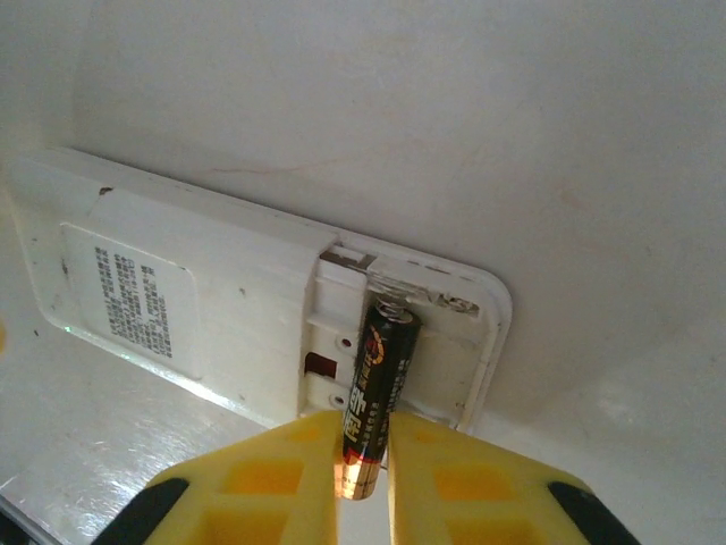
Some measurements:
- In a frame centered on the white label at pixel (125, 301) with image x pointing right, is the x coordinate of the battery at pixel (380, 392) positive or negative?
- Positive.
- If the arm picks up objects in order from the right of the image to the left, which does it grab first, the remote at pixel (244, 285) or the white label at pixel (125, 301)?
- The remote.
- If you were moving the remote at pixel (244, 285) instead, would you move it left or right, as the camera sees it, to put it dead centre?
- Right.
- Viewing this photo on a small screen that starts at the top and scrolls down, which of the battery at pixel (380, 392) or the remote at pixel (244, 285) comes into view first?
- The remote.
